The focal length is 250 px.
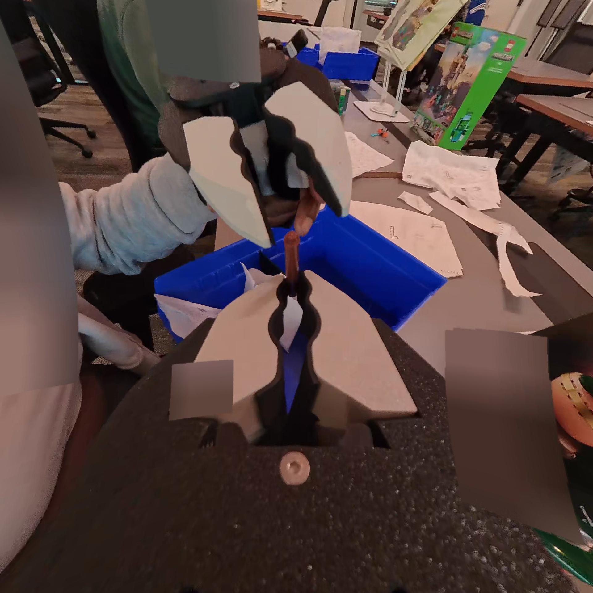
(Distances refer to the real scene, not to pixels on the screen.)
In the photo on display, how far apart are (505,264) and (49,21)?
116.6cm

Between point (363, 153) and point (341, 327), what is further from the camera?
point (363, 153)

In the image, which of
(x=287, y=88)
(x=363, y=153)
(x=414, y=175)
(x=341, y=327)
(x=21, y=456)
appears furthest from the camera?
(x=363, y=153)

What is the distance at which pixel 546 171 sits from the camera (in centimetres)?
252.5

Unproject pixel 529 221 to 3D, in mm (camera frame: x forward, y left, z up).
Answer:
(608, -569, 184)

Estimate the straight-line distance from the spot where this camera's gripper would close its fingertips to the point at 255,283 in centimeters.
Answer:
19.2

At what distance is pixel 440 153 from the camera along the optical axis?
0.724m

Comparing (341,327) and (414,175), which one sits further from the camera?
(414,175)

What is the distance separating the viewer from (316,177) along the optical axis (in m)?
0.113

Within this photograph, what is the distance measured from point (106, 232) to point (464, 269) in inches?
22.91

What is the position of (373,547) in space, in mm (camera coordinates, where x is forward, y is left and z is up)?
(40, -12, -40)

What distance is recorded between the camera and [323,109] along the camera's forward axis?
4.87 inches

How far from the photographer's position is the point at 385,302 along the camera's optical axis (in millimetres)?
397

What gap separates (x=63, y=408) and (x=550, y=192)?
11.130ft

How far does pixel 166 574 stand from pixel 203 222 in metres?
0.292

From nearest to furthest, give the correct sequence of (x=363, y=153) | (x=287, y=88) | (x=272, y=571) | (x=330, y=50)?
1. (x=272, y=571)
2. (x=287, y=88)
3. (x=363, y=153)
4. (x=330, y=50)

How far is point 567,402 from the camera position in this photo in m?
0.233

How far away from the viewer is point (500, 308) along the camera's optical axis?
16.86 inches

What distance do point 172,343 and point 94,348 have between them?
0.816 meters

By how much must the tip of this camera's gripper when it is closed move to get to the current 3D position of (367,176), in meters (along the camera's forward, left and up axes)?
(0.527, -0.191, 0.312)

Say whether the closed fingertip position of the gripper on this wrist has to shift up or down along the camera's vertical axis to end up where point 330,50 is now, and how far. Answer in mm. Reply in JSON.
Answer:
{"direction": "up", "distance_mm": 1273}

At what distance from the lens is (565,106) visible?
4.933 ft

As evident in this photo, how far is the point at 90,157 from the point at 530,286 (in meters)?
2.772

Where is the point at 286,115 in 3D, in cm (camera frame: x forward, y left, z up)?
(12.5, 0.5, 9.1)

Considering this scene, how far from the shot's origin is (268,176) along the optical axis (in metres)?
0.179

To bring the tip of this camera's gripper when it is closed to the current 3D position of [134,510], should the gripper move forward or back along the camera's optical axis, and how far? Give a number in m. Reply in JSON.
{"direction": "back", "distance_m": 0.100}

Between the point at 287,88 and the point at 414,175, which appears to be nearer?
the point at 287,88
